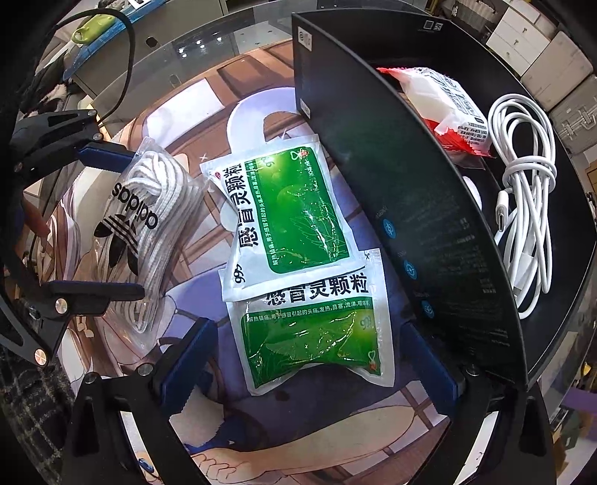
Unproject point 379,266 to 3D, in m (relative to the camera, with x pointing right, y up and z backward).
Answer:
(0.029, -0.004, -0.092)

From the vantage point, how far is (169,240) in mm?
90

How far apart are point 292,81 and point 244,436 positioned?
0.640ft

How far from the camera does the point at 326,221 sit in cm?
9.2

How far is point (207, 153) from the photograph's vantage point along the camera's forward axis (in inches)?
3.91

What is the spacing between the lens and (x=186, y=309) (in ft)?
0.301

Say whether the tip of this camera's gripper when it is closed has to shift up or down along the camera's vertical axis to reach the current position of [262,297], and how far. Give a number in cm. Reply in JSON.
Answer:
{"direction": "up", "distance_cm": 2.1}

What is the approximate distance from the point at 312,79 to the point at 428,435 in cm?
17.6

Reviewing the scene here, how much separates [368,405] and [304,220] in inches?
3.48

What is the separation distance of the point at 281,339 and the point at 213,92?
0.145 meters

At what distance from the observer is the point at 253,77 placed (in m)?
0.106

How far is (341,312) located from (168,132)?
0.137 metres

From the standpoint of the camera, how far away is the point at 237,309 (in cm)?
8.8

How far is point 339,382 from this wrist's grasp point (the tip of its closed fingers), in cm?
4.6

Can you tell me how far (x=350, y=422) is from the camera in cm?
8.6

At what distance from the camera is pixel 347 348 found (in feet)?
0.283

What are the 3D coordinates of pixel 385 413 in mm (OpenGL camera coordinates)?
(37, -74, -87)

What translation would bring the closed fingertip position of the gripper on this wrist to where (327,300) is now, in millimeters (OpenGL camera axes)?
(6, 20, 42)

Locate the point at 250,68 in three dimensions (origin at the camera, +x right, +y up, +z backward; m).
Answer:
(-0.039, 0.124, -0.108)

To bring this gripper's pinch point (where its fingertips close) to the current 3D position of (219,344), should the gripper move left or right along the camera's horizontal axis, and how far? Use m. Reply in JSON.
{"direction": "left", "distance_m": 0.041}

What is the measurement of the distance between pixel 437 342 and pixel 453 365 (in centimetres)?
1.5

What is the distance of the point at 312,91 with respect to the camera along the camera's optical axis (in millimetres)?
73

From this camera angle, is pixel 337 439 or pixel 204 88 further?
pixel 204 88

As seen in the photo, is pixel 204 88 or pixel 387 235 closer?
pixel 387 235
